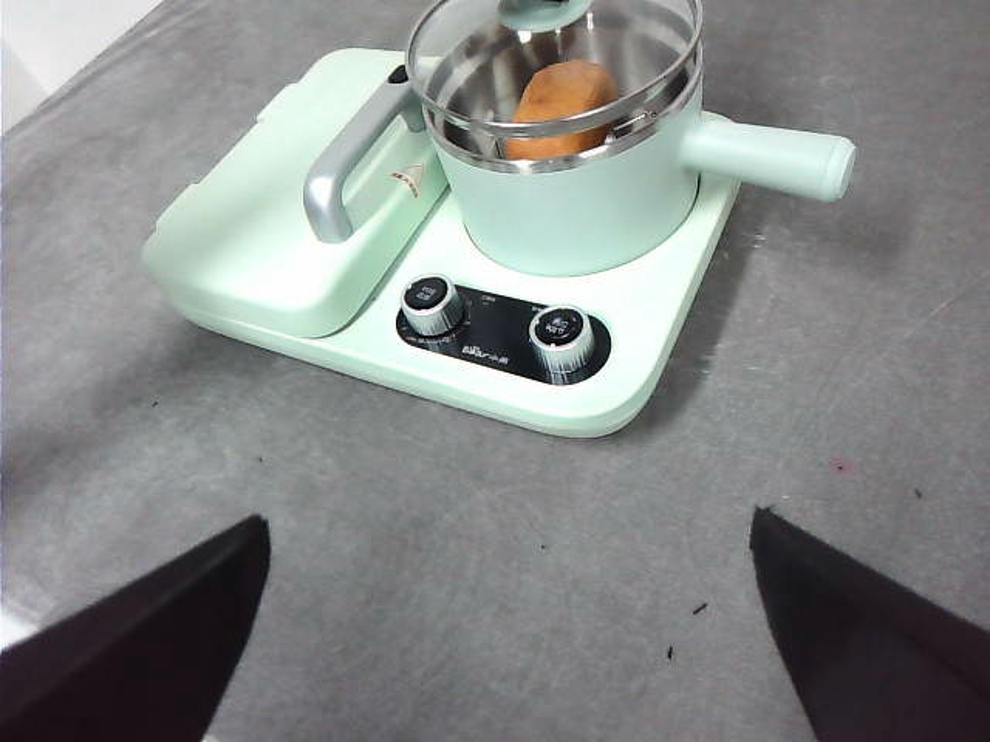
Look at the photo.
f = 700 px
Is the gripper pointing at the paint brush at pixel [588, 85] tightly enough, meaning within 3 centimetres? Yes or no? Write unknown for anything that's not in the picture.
unknown
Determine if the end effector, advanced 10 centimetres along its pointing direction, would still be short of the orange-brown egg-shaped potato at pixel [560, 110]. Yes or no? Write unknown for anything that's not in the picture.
yes
